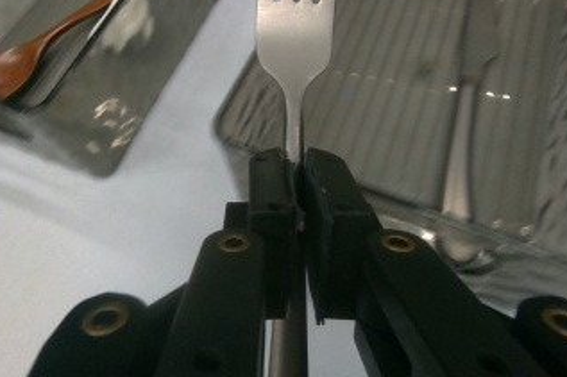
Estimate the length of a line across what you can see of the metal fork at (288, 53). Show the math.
Physical span ≈ 1.9 cm
Edges: (259, 51), (330, 56)
Span in pixels = √((330 − 259)² + (56 − 51)²) = 71 px
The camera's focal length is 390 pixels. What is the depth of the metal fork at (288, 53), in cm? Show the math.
Distance from the camera = focal length × physical span / span in pixels = 390 × 1.9 / 71 = 10.4 cm
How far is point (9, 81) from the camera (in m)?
0.259
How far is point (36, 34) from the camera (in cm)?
30.0
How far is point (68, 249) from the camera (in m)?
0.220
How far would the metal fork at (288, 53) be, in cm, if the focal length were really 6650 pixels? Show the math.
Distance from the camera = focal length × physical span / span in pixels = 6650 × 1.9 / 71 = 178.0 cm
